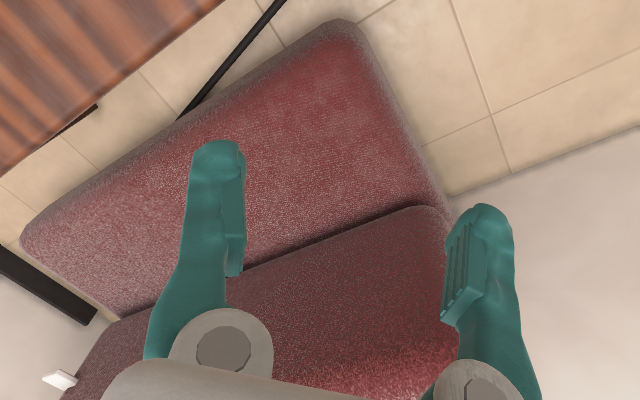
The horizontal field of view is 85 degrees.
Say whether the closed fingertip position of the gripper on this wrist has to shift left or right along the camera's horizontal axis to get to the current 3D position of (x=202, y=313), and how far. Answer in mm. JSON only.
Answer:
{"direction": "left", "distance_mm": 33}

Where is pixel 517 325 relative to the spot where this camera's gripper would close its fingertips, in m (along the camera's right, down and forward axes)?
(0.037, 0.032, -0.037)

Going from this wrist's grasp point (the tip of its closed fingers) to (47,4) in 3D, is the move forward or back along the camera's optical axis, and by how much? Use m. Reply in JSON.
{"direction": "forward", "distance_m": 0.206}

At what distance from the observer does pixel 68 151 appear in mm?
1334

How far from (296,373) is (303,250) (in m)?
0.389

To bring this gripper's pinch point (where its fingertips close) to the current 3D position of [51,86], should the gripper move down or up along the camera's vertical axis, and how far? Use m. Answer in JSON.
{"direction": "up", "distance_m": 0.121}

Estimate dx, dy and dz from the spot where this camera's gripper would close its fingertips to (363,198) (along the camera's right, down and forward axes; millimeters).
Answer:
(113, -3, 882)

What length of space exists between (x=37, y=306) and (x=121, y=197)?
1181 mm

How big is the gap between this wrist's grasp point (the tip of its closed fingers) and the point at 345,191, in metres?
0.874

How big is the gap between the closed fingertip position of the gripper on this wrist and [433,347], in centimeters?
60.2

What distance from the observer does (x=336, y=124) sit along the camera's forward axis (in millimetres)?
873

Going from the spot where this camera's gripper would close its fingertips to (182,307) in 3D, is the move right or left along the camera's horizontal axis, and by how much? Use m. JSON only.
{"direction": "left", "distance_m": 0.038}

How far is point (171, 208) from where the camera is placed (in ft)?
3.573

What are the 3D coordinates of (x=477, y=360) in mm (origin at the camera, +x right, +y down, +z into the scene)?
(35, 35, 77)

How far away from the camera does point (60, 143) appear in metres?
1.315

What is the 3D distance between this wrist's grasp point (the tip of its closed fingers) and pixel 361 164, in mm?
826

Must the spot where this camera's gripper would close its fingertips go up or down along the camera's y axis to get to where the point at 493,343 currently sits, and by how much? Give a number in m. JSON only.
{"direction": "down", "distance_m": 0.034}

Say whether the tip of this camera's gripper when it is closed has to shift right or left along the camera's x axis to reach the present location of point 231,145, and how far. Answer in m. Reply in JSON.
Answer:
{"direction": "left", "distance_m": 0.038}

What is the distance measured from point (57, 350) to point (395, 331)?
74.02 inches

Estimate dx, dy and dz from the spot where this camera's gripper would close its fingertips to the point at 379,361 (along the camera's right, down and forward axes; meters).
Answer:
(0.102, 0.307, 0.543)
